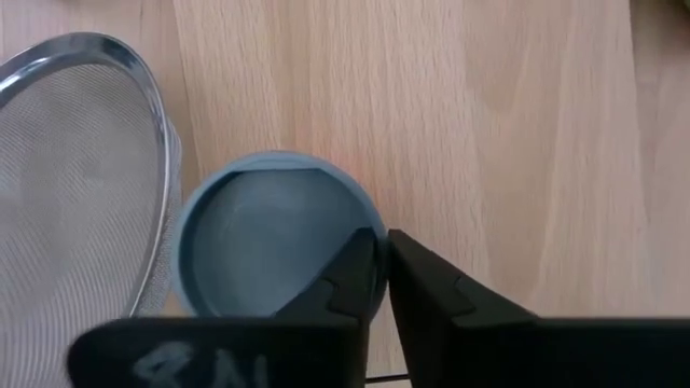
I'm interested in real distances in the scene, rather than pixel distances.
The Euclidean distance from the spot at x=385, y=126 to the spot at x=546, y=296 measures 10 cm.
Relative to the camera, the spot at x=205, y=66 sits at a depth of 16 cm.
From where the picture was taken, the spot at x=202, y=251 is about 11 cm away.
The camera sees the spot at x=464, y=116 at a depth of 15 cm.
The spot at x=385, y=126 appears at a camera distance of 15 cm.
